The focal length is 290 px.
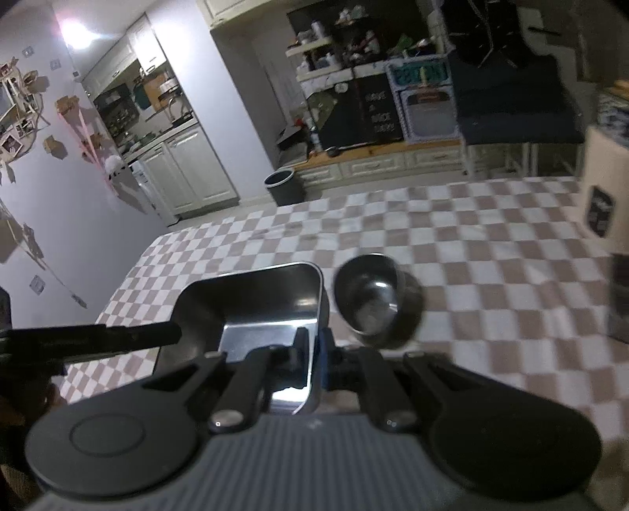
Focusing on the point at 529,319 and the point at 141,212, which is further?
the point at 141,212

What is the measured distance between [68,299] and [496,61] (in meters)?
2.401

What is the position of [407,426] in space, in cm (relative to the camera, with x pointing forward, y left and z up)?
(5.3, -2.0, -3.4)

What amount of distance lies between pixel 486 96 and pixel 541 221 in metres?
1.542

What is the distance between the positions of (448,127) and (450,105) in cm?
15.8

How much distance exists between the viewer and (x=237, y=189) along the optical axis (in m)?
2.381

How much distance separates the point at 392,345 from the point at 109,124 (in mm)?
3768

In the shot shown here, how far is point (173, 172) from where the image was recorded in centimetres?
239.5

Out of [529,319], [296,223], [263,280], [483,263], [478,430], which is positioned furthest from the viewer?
[296,223]

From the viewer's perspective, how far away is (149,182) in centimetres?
250.6

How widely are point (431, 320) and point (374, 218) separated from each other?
0.219 metres

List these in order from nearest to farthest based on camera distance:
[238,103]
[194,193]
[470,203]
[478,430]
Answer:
1. [478,430]
2. [470,203]
3. [238,103]
4. [194,193]

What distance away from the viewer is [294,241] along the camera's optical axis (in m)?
0.508

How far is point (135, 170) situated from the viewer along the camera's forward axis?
2.442 m

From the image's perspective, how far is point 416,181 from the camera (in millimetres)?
1852

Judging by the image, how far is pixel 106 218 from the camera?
0.973 metres

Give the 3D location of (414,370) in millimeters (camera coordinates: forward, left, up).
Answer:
(77, -29, -30)

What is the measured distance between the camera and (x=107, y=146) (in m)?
0.939

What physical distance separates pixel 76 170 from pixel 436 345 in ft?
4.204

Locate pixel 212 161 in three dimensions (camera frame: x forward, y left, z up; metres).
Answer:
(2.241, 0.860, 0.882)

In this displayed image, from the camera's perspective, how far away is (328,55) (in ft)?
5.133

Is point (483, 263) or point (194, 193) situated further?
point (194, 193)

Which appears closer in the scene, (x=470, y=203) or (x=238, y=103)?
(x=470, y=203)
